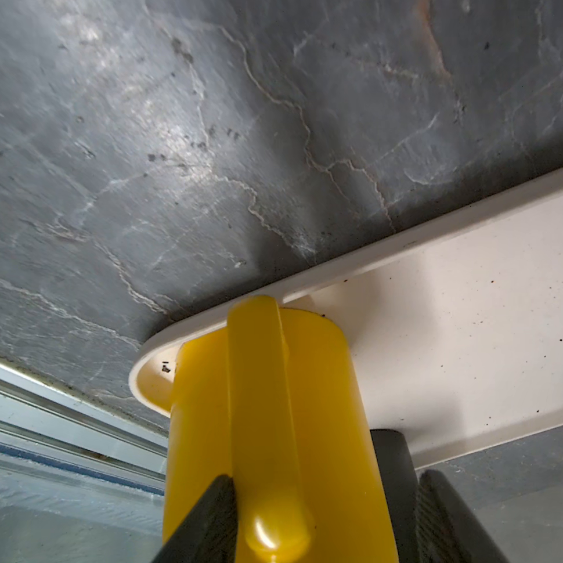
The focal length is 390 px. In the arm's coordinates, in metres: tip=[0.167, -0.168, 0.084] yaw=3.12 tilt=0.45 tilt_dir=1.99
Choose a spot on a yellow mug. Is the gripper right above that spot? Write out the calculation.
Yellow mug: pixel (269, 421)
Going straight down, the gripper lands at: (286, 278)
Gap right in the image: about -0.011 m
Gap up in the image: about 0.006 m, ignoring height (the point only appears below the landing spot because of the viewpoint)
Image right, in the arm's axes = (cos(yaw), sin(yaw)) = (cos(3.12), sin(3.12)) = (-1.000, 0.022)
Image up, in the arm's axes = (-sin(yaw), cos(yaw)) = (-0.022, -1.000)
Move = gap right * image right + gap up * image up = -0.011 * (-1.000, 0.022) + 0.006 * (-0.022, -1.000) = (0.011, -0.006) m
Target = tip + move = (0.167, -0.168) + (0.011, -0.006) = (0.178, -0.174) m
Length of the move = sqrt(0.011^2 + (-0.006)^2) = 0.013 m
Lined up (within 0.02 m)? 0.013 < 0.02, so yes
